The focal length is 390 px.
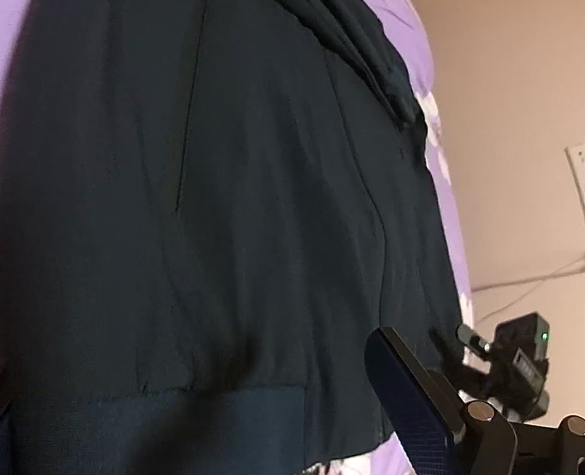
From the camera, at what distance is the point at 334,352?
0.193 m

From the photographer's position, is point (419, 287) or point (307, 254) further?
point (419, 287)

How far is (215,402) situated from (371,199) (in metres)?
0.204

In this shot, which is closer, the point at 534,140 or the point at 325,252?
the point at 325,252

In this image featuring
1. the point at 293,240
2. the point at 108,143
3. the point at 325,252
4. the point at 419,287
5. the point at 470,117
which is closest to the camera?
the point at 108,143

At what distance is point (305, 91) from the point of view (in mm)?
249

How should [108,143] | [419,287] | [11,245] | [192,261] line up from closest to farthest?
[11,245] → [108,143] → [192,261] → [419,287]

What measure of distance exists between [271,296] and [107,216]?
79mm

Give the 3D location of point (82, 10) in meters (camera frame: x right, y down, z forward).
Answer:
(-0.072, -0.082, 0.107)

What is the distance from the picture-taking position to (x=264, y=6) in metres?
0.251

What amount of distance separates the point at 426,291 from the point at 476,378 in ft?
0.361

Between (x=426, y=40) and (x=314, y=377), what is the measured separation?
0.927 metres

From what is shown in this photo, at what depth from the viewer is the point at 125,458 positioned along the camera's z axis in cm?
8.7

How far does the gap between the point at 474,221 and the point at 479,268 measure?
0.147m

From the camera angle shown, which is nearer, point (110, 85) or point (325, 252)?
point (110, 85)

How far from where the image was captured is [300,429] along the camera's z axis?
6.23 inches

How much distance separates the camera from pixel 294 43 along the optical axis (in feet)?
0.885

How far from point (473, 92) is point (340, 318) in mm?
1311

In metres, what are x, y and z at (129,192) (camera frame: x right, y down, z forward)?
(-0.050, -0.014, 0.113)

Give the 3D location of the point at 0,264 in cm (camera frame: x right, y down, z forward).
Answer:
(-7.4, 0.8, 7.9)

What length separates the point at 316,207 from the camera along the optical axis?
0.212 metres

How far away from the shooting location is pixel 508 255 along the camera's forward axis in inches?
41.82

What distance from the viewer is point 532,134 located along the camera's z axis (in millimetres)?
1073
